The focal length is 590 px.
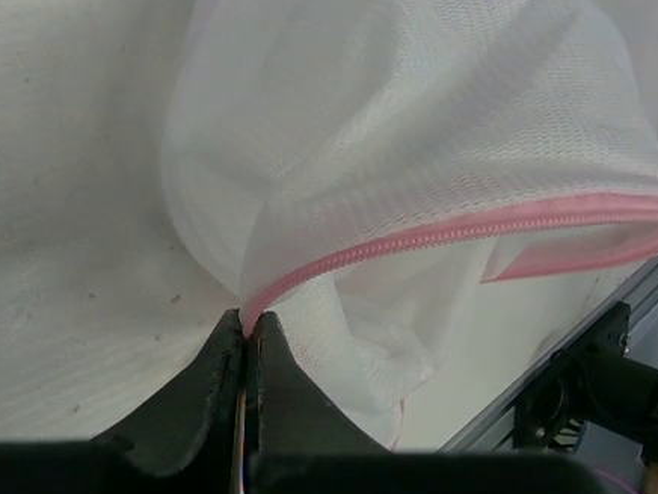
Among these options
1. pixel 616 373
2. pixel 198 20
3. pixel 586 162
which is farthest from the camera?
pixel 616 373

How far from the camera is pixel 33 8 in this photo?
0.15m

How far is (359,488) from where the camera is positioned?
0.03 metres

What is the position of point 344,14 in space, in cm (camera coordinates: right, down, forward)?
(0.4, -5.6, 13.9)

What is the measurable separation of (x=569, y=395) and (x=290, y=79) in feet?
1.46

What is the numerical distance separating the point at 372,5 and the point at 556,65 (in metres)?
0.04

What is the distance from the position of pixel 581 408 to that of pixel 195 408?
499 mm

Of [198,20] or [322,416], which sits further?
[198,20]

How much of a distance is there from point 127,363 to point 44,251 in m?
0.05

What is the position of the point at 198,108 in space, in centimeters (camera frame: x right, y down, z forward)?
(-3.9, -4.2, 17.3)

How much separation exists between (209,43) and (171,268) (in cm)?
8.1

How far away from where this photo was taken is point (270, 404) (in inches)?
3.43

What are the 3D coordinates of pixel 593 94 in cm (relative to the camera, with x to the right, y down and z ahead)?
(5.8, -3.3, 13.1)

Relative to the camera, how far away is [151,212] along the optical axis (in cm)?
19.8

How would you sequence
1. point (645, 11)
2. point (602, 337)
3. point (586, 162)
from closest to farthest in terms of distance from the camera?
point (586, 162)
point (645, 11)
point (602, 337)

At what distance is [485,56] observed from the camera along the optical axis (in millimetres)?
132

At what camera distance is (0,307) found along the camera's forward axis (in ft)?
0.56

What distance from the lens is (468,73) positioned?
130 millimetres

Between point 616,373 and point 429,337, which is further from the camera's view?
point 616,373

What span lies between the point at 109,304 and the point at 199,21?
0.321 ft

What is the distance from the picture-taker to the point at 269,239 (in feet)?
0.42

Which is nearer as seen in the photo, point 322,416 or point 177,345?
point 322,416

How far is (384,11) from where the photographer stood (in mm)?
131
